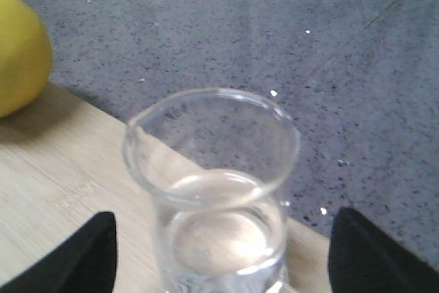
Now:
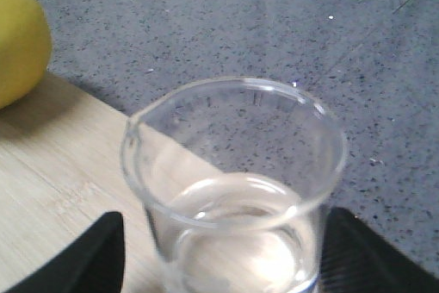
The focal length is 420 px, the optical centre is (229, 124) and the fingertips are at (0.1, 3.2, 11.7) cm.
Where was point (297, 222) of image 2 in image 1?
[267, 208]
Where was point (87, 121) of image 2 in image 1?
[85, 126]
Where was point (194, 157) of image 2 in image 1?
[182, 158]
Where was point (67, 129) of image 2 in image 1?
[68, 134]
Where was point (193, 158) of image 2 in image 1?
[181, 159]
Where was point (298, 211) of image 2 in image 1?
[261, 192]
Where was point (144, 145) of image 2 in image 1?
[140, 144]
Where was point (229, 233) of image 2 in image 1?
[211, 212]
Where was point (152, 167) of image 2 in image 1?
[148, 164]
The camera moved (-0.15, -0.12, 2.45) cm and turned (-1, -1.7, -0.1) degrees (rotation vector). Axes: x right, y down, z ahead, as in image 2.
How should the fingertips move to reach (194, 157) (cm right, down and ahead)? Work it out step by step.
In image 1: (182, 158)
Lens distortion: small
Without the rotation = (182, 158) rotated by (1, 1.7, 0.1) degrees = (195, 150)
Shift in y = 150 − 157 = -7 px, too small to triangulate
Depth ≈ 15.3 cm
Right of the camera = (x − centre x) × depth / focal length = (194 − 229) × 15.3 / 420 = -1.3 cm
Down from the camera = (y − centre y) × depth / focal length = (157 − 124) × 15.3 / 420 = 1.2 cm
Offset = (right, down, depth) − fingertips = (-1.3, 1.2, 15.3) − (0.1, 3.2, 11.7) = (-1.4, -2.0, 3.6) cm
If I closed now, would that point be between the fingertips? no
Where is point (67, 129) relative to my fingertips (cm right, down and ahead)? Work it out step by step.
In image 1: (68, 134)
Lens distortion: small
Without the rotation = (68, 134) rotated by (1, 1.7, 0.1) degrees = (82, 126)
Shift in x = 82 − 67 = 15 px
Pixels from centre = 82 − 229 = -147 px
Depth = (focal length × move right − pixels from centre × move ahead) / shift = (420 × (-0.15) − (-147) × 2.45) / 15 = (-63 − (-360.15)) / 15 = 297.15 / 15 = 19.8 cm
Right of the camera = (x − centre x) × depth / focal length = (67 − 229) × 19.8 / 420 = -7.6 cm
Down from the camera = (y − centre y) × depth / focal length = (129 − 124) × 19.8 / 420 = 0.2 cm
Offset = (right, down, depth) − fingertips = (-7.6, 0.2, 19.8) − (0.1, 3.2, 11.7) = (-7.7, -3.0, 8.1) cm
If I closed now, would that point be between the fingertips? no
